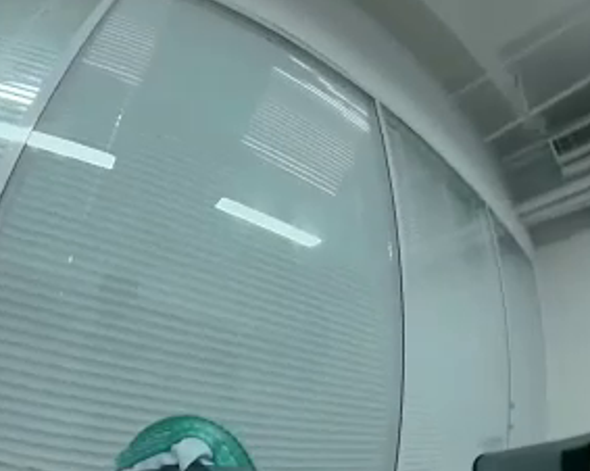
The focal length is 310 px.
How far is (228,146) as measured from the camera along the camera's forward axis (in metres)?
0.794

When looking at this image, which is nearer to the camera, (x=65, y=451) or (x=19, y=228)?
(x=65, y=451)

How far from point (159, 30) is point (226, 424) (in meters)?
1.062

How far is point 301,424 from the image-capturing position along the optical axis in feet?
2.083

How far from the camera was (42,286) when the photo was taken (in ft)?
1.322

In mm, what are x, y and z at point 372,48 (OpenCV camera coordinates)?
(458, -997, 1726)

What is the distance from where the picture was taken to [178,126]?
724 mm

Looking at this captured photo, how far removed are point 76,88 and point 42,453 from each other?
2.507ft

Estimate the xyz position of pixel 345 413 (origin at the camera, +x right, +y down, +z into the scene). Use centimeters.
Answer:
(14.6, 42.2, 72.3)

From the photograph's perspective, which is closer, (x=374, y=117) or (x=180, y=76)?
(x=180, y=76)

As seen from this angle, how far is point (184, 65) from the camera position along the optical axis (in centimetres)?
82.6

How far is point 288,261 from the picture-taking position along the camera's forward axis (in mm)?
773

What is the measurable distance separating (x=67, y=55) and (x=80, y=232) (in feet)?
1.529

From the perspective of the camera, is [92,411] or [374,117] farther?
[374,117]

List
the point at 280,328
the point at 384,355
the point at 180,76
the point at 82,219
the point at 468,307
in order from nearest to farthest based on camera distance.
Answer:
the point at 82,219, the point at 280,328, the point at 180,76, the point at 384,355, the point at 468,307

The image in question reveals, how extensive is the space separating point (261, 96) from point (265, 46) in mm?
298

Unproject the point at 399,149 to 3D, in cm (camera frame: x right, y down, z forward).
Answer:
(44.6, -36.6, 141.9)

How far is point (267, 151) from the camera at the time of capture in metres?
0.879

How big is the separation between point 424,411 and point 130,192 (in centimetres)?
102.8

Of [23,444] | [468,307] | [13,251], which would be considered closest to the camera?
[23,444]

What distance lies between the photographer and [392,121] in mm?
1505

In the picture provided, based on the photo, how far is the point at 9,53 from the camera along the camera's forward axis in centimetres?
50.8

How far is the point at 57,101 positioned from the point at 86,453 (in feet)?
2.372
